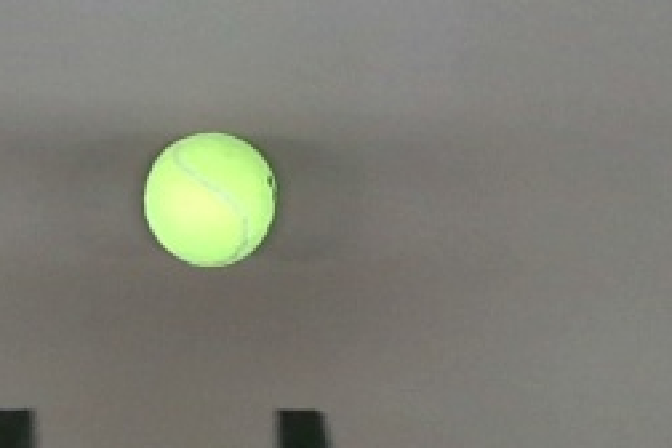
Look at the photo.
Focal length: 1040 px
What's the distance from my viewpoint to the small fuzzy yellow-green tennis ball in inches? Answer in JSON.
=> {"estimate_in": 18.2}
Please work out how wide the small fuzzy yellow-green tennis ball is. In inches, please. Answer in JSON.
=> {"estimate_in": 2.4}
